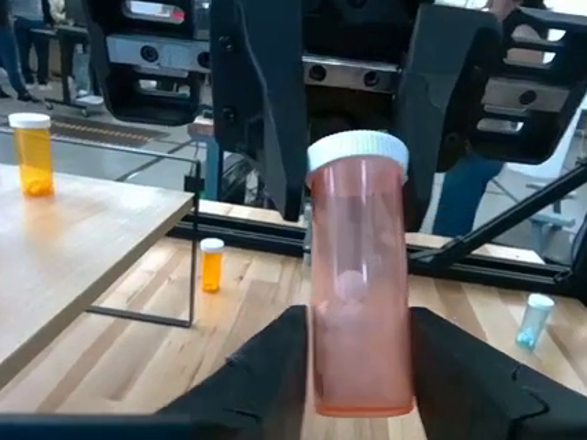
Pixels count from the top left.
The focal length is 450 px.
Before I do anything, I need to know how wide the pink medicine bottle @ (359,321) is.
2.3 centimeters

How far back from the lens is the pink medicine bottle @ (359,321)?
10.1 centimeters

